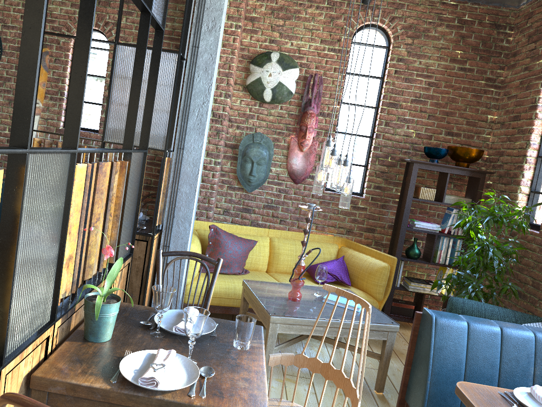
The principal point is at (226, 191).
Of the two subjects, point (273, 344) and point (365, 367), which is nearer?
point (273, 344)

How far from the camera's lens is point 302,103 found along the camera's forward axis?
15.7ft

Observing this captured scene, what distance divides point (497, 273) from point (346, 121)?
6.73 feet

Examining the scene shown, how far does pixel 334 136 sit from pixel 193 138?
206cm

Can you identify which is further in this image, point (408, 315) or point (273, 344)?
point (408, 315)

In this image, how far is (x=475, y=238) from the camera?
3839 mm

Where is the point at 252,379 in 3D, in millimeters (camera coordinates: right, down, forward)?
(91, 659, 1634)

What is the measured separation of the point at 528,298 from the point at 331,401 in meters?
1.97

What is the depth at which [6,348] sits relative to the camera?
132 cm

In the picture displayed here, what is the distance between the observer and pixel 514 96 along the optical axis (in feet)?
14.5

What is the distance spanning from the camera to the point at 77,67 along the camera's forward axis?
1532mm

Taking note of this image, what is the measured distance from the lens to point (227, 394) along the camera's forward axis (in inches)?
59.6

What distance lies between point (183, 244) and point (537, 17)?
150 inches

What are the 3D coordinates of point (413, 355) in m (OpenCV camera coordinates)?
(1.03, 0.90, 2.56)

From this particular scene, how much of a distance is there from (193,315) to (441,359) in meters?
1.43

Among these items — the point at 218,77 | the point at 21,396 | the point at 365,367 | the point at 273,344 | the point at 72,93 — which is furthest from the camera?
the point at 218,77

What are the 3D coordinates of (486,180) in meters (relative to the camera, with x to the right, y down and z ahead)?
(2.62, -0.11, 4.71)

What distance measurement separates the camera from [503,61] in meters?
4.69

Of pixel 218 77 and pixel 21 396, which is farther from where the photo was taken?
pixel 218 77

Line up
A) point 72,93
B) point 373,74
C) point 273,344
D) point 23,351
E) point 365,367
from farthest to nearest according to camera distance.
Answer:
point 373,74 > point 365,367 > point 273,344 > point 72,93 > point 23,351

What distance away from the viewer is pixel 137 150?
7.81 ft

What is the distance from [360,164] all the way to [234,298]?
209 centimetres

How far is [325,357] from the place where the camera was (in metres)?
3.68
